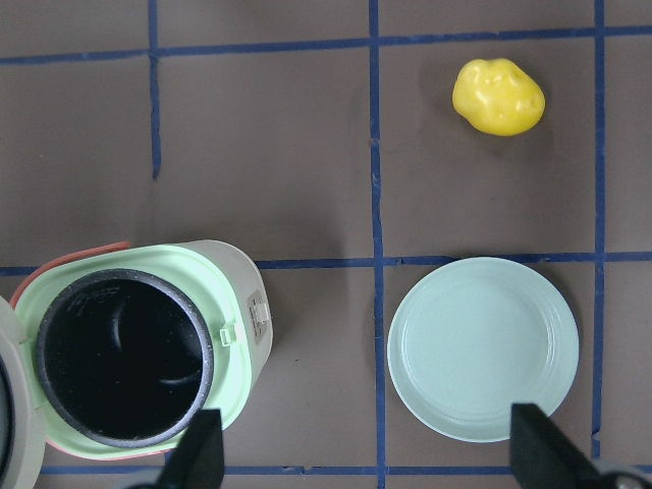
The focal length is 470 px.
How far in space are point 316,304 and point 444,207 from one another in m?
0.179

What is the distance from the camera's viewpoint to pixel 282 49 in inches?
20.35

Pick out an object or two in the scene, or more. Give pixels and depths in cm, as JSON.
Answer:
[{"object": "label panel", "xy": [260, 321], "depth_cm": 44.1}]

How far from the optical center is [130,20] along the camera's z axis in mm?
523

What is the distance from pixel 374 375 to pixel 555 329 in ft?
0.671

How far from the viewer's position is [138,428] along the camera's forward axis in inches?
14.96

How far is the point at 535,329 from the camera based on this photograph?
516 millimetres

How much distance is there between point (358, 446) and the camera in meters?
0.541

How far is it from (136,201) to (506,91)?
0.414 meters

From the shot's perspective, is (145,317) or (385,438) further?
(385,438)

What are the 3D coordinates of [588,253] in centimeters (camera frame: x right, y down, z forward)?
(28.0, 1.3, 51.4)

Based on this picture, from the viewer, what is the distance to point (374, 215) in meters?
0.523

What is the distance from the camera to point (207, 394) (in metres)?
0.357

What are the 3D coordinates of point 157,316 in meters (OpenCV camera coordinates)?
(-0.181, 0.078, 0.488)

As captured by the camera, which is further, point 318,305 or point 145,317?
point 318,305

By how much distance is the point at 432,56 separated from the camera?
50.9 centimetres

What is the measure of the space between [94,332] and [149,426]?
0.107 m

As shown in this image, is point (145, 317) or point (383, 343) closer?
point (145, 317)
